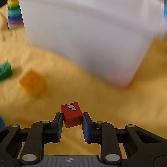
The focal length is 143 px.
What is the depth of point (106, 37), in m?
0.180
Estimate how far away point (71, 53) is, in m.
0.244
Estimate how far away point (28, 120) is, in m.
0.188
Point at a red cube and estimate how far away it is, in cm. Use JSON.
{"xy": [72, 114], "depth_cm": 12.3}
